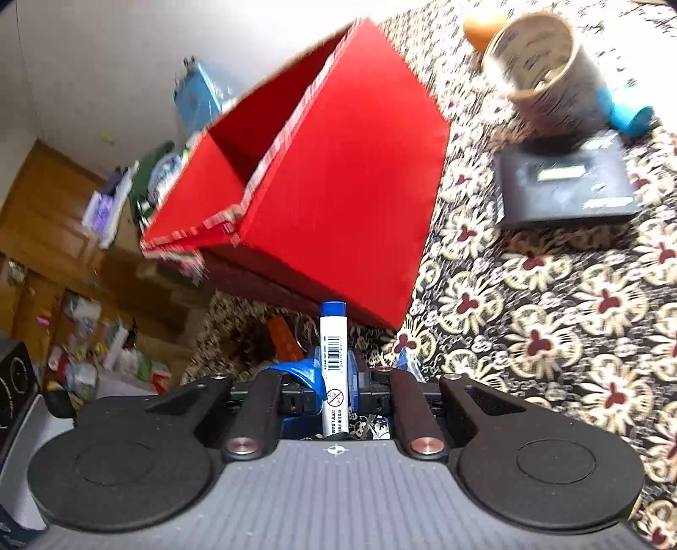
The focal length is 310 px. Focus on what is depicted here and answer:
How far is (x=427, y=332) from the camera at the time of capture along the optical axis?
0.19 metres

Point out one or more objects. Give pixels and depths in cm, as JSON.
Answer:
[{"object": "blue cap", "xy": [333, 309], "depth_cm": 10.9}, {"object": "open red box", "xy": [339, 169], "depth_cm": 15.9}, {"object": "tape roll", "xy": [538, 68], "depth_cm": 17.1}, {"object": "black scale", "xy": [563, 186], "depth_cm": 13.9}]

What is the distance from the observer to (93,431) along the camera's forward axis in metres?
0.05

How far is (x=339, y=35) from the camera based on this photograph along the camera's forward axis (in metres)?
0.19

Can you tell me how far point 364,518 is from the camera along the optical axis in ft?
0.12

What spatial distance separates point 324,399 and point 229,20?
867 millimetres

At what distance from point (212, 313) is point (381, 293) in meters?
0.30

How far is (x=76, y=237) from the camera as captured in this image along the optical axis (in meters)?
1.82

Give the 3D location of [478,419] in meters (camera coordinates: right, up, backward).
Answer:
(0.032, -0.033, -0.062)

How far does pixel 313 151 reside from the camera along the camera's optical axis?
0.478ft

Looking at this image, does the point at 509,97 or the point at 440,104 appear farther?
the point at 440,104

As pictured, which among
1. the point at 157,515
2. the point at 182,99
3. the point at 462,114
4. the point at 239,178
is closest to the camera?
the point at 157,515

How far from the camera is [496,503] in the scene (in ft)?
0.12

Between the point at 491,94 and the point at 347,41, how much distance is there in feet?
0.51

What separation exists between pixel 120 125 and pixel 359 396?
1676 millimetres

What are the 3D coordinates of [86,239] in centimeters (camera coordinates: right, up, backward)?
(-195.9, 29.2, -188.4)

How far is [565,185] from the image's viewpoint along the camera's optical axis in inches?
5.46
